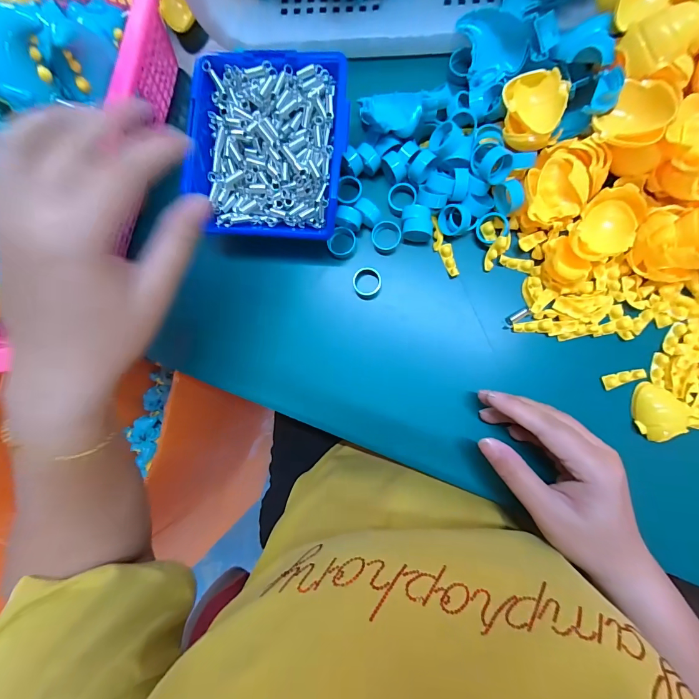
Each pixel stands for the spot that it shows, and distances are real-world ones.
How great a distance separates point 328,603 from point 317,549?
0.128 ft

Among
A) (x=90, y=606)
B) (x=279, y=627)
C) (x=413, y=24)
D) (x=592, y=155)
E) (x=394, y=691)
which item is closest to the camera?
(x=394, y=691)

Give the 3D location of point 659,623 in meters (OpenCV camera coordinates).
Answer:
(0.201, 0.177, 0.230)

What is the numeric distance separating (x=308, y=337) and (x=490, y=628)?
244 mm

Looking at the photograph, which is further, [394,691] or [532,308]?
[532,308]

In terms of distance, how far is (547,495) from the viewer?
9.62 inches

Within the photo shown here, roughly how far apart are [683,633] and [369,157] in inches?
16.46

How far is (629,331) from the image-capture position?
11.35 inches

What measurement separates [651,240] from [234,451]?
2.218 feet

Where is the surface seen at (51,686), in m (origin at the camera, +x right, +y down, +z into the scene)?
(-0.146, 0.165, 0.174)

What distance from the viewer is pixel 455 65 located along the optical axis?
31.6 centimetres

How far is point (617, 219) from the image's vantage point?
277 mm

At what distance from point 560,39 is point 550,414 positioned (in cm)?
28.9

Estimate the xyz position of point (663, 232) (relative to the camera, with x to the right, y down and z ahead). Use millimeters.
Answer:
(227, -85, 256)

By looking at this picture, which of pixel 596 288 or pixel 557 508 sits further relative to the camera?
pixel 596 288

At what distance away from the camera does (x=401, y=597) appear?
193 millimetres

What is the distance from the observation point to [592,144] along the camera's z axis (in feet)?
0.876

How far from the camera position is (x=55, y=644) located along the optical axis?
0.638 ft

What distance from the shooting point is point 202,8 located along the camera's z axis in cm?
29.9

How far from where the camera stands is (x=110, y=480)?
0.243 m

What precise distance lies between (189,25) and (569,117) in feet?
1.179

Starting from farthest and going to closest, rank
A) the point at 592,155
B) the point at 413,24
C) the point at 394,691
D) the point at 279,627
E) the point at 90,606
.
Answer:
the point at 413,24, the point at 592,155, the point at 90,606, the point at 279,627, the point at 394,691

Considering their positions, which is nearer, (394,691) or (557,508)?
(394,691)
